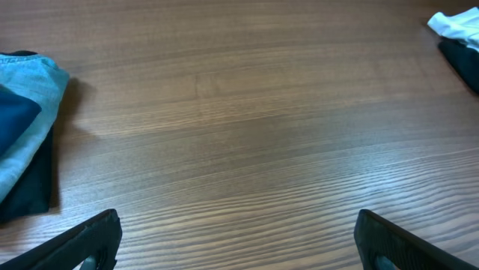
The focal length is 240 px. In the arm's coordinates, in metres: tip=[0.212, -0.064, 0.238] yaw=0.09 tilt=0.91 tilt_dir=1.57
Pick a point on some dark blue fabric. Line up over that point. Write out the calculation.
Dark blue fabric: at (25, 202)
Going straight down, the gripper lands at: (217, 243)
Offset right in the image ≈ -0.238 m
Offset up in the image ≈ 0.043 m
Image right, in the arm's axes = (cos(yaw), sin(yaw)) = (cos(0.09), sin(0.09)) = (0.996, 0.090)
Image up, in the arm's axes = (-sin(yaw), cos(yaw)) = (-0.090, 0.996)
Move = offset right * image right + offset up * image up = -0.238 * (0.996, 0.090) + 0.043 * (-0.090, 0.996) = (-0.241, 0.021) m
New position = tip + move = (0.212, -0.064) + (-0.241, 0.021) = (-0.029, -0.043) m
Length of the move = sqrt((-0.241)^2 + 0.021^2) = 0.242 m
Lined up before the move (within 0.02 m)? 0.242 >= 0.02, so no
